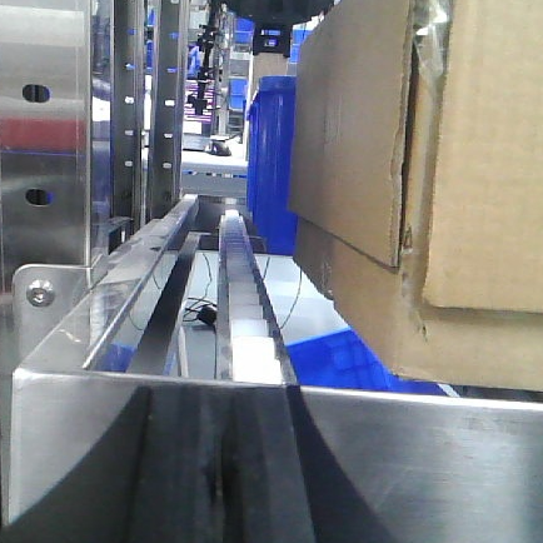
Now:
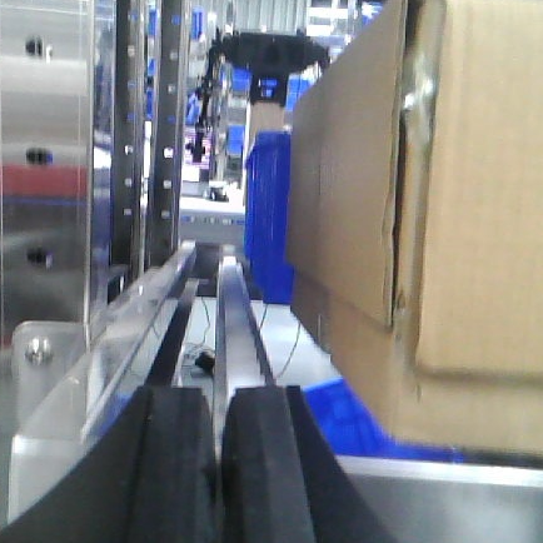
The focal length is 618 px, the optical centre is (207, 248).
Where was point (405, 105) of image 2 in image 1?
[418, 38]
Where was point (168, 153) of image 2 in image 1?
[169, 103]
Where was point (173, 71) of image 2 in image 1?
[173, 17]
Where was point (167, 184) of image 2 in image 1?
[168, 136]
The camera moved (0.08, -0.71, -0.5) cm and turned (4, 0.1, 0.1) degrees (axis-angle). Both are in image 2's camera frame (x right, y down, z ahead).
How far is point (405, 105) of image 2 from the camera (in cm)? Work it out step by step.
In image 1: (418, 38)
Lens distortion: small
Corrected for the turn = (418, 38) rotated by (-4, -0.1, -0.1) degrees = (412, 85)
Shift in y = 85 - 105 = -20 px
Pixels from centre = 85 - 248 = -163 px
Depth = (focal length * move down - pixels from centre * move ahead) / shift = (618 * (-0.71) - (-163) * (-0.5)) / (-20) = (-438.78 - 81.5) / (-20) = -520.28 / (-20) = 26.0 cm
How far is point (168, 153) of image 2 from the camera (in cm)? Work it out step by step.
In image 1: (169, 103)
Lens distortion: small
Corrected for the turn = (169, 103) rotated by (-4, -0.1, -0.1) degrees = (168, 148)
Shift in y = 148 - 153 = -5 px, too small to triangulate
Depth ~ 94.3 cm
